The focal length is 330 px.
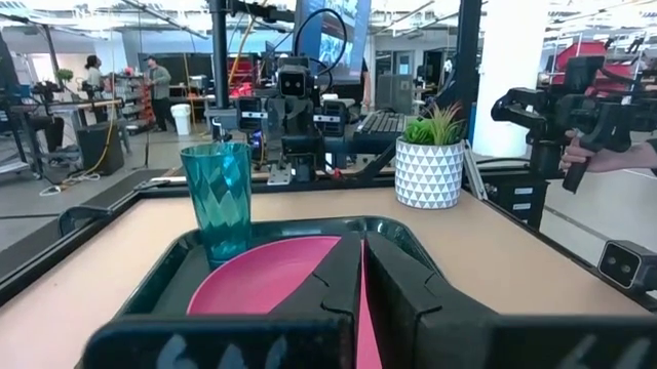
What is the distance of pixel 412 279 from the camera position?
0.07 meters

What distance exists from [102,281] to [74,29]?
19.355 feet

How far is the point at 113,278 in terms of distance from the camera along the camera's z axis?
434 mm

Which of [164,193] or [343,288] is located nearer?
[343,288]

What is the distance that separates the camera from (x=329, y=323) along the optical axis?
35mm

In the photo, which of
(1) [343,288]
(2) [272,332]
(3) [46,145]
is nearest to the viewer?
(2) [272,332]

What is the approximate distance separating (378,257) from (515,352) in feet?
0.16

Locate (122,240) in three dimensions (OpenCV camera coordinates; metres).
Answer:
(-0.335, 0.083, 0.529)

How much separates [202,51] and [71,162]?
2.33 metres

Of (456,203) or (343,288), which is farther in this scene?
(456,203)

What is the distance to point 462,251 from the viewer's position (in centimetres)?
49.3

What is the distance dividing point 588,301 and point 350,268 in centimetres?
43.7

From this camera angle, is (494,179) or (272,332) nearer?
(272,332)

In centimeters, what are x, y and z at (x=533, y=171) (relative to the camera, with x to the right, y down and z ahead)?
(49.3, -4.2, 80.7)

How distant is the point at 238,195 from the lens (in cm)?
43.3

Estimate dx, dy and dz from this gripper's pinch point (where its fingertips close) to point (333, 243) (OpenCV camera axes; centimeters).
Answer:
(-0.8, 5.0, 31.4)

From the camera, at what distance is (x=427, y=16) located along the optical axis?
4.54 meters

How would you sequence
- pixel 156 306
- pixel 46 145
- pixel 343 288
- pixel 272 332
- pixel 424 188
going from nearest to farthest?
pixel 272 332
pixel 343 288
pixel 156 306
pixel 424 188
pixel 46 145

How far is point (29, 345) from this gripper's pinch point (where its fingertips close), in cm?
40.4

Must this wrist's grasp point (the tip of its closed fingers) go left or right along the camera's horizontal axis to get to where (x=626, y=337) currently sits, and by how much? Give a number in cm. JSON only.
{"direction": "right", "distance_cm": 2.1}

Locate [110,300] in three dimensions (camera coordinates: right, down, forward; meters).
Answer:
(-0.263, 0.133, 0.392)

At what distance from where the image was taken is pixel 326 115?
0.71 meters

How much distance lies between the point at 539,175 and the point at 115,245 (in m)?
0.90

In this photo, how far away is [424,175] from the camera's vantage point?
0.64m

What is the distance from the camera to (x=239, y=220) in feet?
1.46

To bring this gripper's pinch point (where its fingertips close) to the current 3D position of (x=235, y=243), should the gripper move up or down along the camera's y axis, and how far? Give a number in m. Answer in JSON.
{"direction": "down", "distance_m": 0.054}

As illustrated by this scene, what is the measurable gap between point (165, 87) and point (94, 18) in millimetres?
1320
